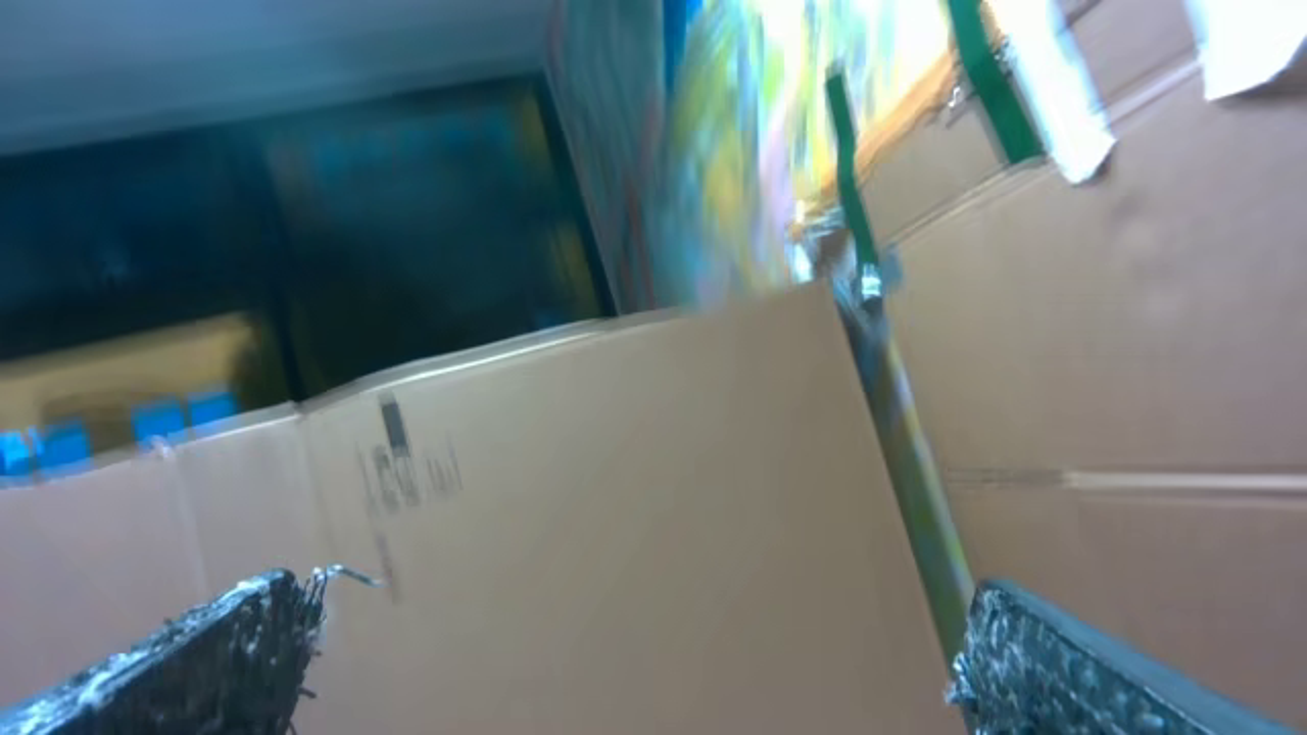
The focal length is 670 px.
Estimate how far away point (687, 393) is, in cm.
82.1
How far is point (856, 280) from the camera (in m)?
0.91
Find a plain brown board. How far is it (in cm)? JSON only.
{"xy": [656, 572], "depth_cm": 78.0}
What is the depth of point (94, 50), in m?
2.03
